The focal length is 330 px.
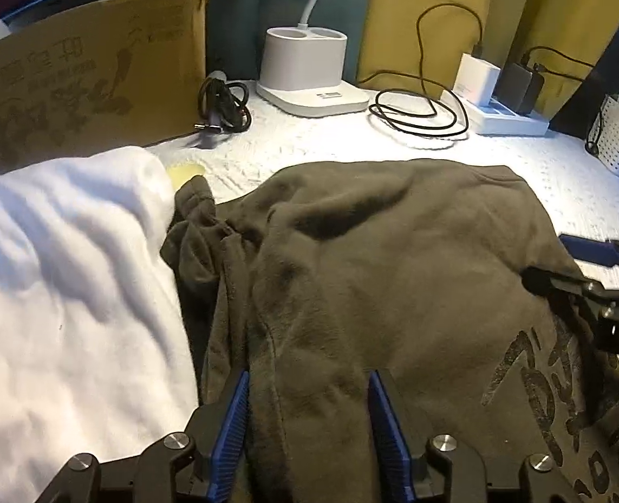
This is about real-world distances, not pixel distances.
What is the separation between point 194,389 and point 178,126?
0.663 feet

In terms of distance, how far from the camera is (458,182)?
7.82 inches

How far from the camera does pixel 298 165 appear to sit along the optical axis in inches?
6.83

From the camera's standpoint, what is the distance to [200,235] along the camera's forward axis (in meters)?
0.139

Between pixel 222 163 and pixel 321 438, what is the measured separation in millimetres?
188

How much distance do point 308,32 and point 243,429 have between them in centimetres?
33.4

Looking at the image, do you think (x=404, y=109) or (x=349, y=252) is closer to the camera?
(x=349, y=252)

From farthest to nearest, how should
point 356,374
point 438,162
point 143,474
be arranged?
point 438,162, point 356,374, point 143,474

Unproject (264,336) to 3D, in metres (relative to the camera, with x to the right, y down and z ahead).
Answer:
(-0.015, 0.028, 0.108)

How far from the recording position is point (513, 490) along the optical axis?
54mm

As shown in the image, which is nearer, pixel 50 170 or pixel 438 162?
pixel 50 170

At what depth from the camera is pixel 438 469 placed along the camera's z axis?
6.4cm

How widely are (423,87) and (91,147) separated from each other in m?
0.361

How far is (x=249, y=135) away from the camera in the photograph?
0.825 ft

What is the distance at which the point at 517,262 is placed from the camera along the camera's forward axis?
6.64 inches

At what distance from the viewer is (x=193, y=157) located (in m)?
0.222

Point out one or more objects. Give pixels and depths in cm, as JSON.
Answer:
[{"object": "cardboard box", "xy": [84, 94], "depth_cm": 17.2}, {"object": "olive garment", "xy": [365, 289], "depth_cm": 13.1}]

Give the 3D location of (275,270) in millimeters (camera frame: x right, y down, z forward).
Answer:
(-12, 7, 120)
